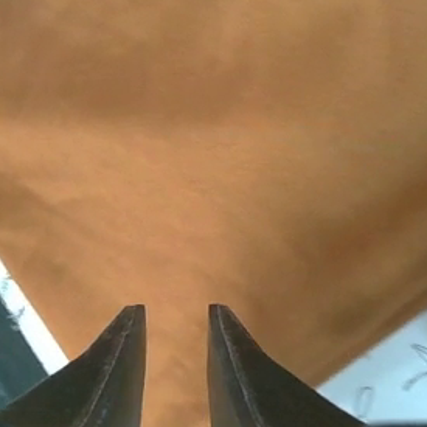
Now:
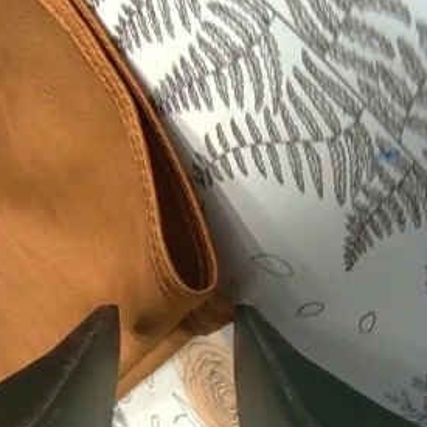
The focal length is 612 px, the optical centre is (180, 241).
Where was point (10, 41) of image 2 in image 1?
out of view
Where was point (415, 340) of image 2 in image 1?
out of view
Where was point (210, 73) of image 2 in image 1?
out of view
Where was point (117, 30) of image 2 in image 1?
out of view
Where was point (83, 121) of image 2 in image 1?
out of view
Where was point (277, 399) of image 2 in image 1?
on the gripper
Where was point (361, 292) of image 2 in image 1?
out of view
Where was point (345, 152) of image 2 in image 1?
out of view
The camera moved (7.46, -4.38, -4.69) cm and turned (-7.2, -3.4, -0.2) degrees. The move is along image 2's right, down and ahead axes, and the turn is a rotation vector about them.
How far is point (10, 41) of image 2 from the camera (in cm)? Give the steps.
In image 1: out of view, so can't triangulate
Estimated depth ≈ 19.3 cm
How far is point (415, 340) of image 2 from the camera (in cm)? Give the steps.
In image 1: out of view, so can't triangulate
Estimated depth ≈ 11.8 cm
